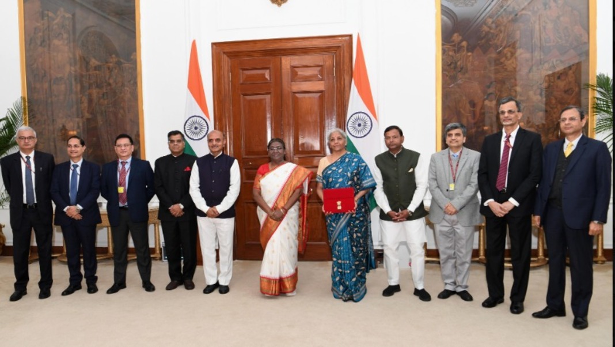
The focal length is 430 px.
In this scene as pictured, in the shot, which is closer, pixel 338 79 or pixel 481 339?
pixel 481 339

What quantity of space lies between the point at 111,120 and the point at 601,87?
5.56 metres

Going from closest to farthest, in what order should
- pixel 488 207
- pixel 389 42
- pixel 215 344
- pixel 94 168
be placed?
pixel 215 344 → pixel 488 207 → pixel 94 168 → pixel 389 42

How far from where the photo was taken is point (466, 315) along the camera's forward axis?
10.5 ft

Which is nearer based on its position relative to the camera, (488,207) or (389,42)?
(488,207)

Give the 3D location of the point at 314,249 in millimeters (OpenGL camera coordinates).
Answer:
(77, -891, -5035)

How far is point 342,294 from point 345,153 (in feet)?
3.87

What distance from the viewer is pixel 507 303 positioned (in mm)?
3391

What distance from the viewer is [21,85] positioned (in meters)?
5.47

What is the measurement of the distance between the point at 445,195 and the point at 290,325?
1.62 metres

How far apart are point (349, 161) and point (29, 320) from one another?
2.76m

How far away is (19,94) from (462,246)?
5540mm

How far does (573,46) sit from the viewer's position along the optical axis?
4656mm

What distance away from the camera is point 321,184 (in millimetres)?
3674

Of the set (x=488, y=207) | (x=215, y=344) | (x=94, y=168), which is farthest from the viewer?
(x=94, y=168)

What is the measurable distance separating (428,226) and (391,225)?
4.65 feet

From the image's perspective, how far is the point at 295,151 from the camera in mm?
5027

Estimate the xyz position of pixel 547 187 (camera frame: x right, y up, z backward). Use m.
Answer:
(1.66, -0.10, -2.99)

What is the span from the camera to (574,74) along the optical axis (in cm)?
466

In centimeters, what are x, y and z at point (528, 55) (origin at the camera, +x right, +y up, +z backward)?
(241, 129, -471)

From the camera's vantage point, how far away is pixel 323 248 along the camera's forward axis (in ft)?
16.5

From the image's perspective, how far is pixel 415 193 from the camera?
11.8 ft

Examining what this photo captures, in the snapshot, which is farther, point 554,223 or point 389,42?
point 389,42
